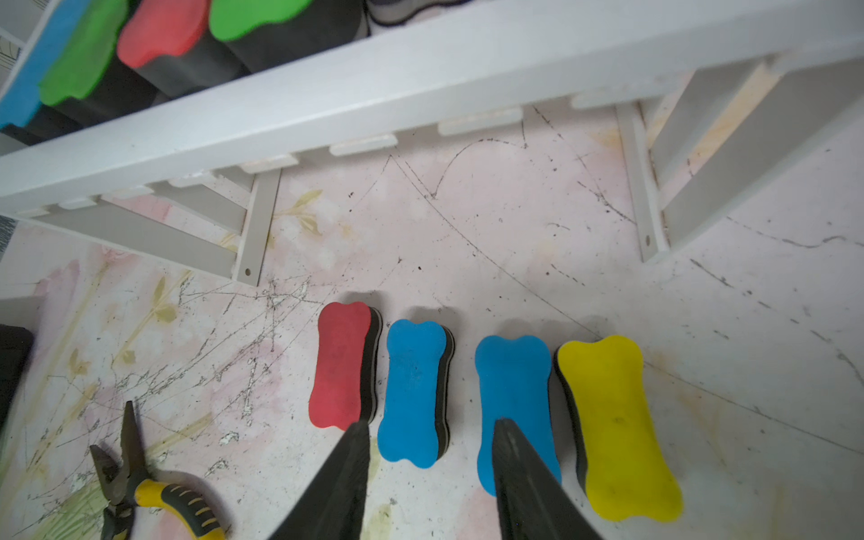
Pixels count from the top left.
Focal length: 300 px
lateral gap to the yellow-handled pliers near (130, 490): left 0.214 meters
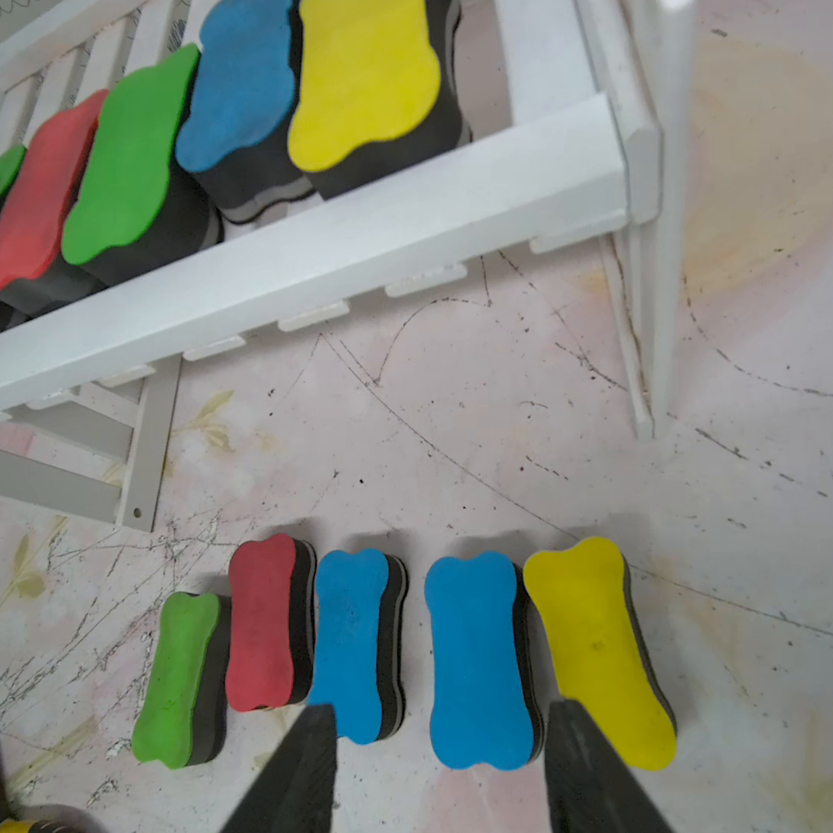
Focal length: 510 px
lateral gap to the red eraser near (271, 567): left 0.079 meters
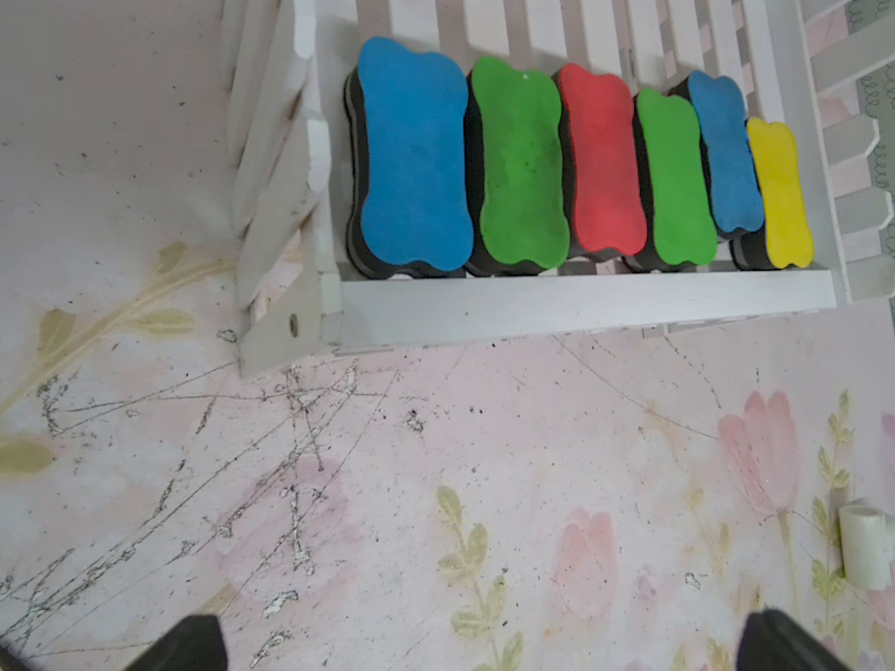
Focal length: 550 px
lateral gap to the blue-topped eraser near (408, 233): left 0.023 meters
